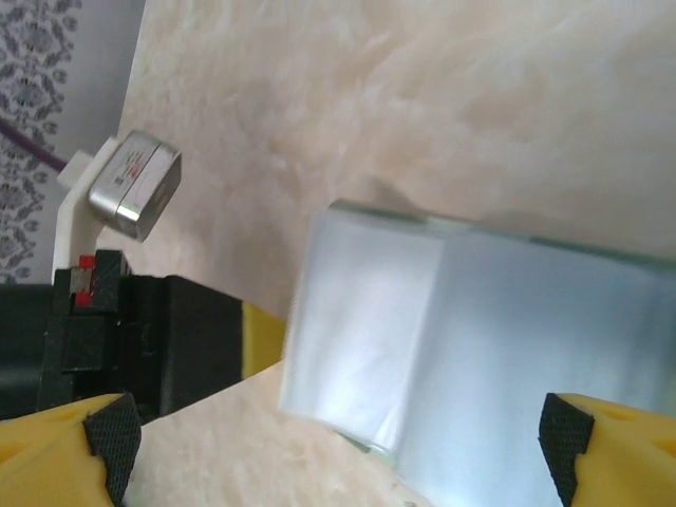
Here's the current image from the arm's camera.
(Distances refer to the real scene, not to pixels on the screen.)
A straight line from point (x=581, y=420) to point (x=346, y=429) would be 11.9 centimeters long.
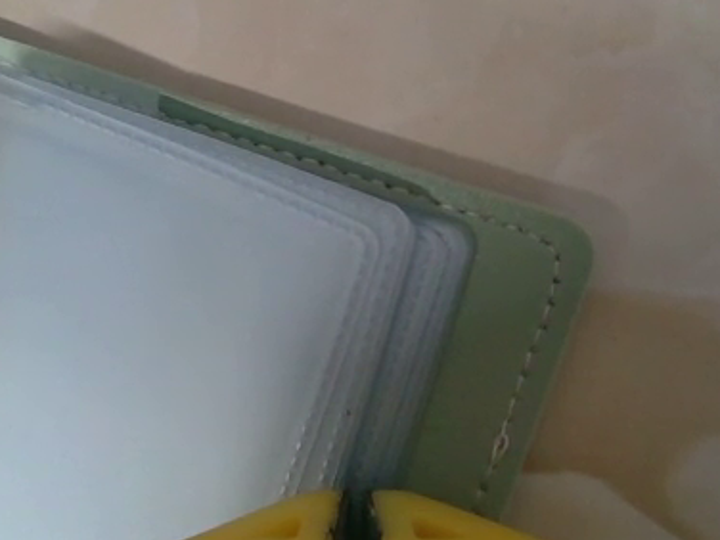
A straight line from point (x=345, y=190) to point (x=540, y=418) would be 3.7 centimeters long.
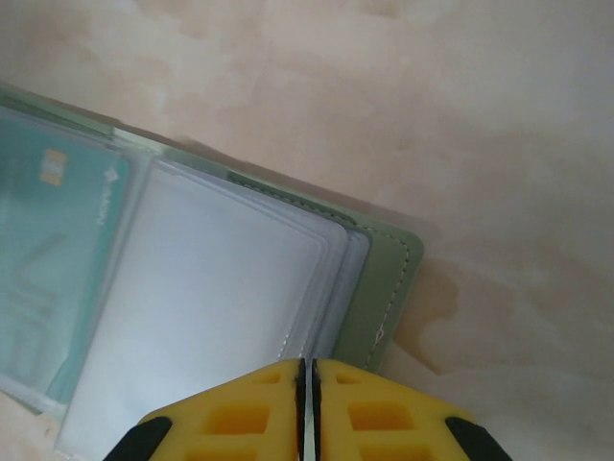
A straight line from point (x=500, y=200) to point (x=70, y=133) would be 13.1 centimeters long.
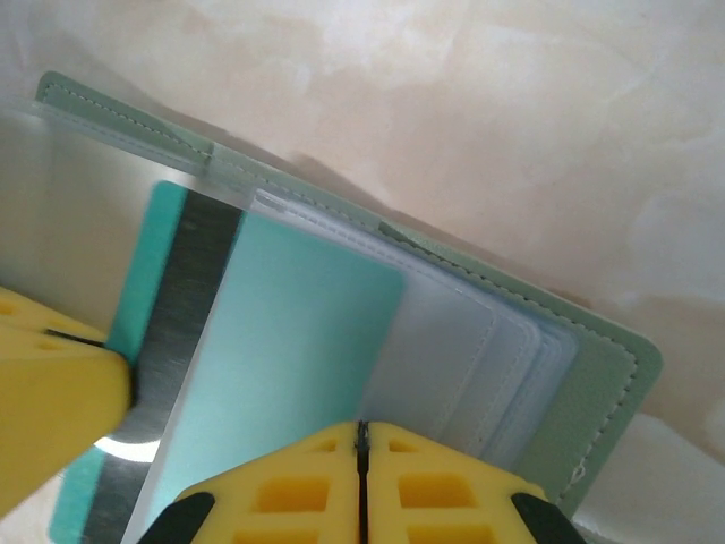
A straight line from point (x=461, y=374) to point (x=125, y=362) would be 7.1 centimeters long.
